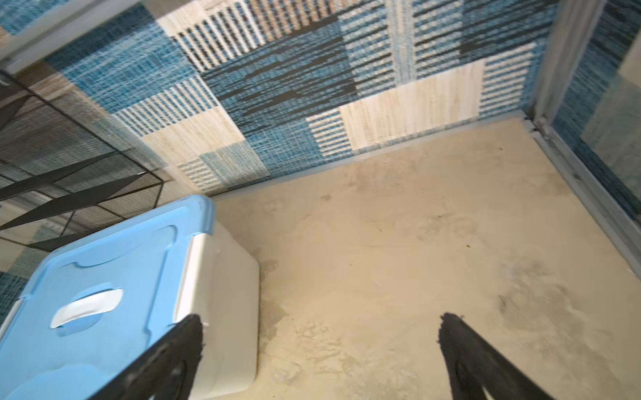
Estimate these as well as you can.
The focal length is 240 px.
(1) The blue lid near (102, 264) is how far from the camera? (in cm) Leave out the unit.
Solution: 34.7
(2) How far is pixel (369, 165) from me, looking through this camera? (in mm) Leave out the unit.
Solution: 497
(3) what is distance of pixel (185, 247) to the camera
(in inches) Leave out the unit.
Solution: 12.1
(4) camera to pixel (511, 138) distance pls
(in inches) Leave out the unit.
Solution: 16.5
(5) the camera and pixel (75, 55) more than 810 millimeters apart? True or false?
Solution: false
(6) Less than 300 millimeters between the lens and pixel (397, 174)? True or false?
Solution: false
